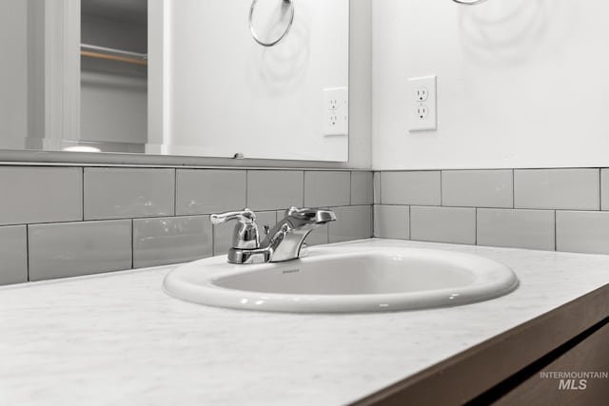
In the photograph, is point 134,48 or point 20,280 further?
point 134,48

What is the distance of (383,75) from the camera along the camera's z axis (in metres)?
1.51

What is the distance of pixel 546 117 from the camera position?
1.23 metres

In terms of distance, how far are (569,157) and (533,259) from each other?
9.8 inches

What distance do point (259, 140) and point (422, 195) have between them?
46 centimetres

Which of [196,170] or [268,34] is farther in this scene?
[268,34]

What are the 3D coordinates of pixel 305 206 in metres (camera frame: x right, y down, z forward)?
(0.00, 0.01, 1.30)

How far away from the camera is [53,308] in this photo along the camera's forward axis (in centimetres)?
68

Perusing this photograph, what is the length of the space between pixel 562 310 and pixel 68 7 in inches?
33.0

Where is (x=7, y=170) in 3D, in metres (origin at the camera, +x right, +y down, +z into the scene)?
(-0.42, -0.05, 0.81)

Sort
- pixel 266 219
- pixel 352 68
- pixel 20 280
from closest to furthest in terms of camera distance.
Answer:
pixel 20 280, pixel 266 219, pixel 352 68

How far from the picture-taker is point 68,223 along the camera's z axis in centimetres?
88

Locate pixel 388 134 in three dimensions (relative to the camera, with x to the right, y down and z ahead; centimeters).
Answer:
(22, -18, 150)

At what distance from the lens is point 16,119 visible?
83cm

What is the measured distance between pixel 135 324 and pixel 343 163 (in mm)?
925

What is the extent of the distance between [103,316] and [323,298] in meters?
0.25

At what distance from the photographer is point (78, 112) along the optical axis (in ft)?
2.94

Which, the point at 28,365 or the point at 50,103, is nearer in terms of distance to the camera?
the point at 28,365

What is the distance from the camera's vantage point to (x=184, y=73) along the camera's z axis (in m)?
1.05

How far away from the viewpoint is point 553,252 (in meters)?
1.21

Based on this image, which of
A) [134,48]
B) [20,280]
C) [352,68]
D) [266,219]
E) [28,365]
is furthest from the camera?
[352,68]

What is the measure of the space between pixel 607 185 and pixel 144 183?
91 cm

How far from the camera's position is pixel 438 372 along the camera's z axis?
0.47m
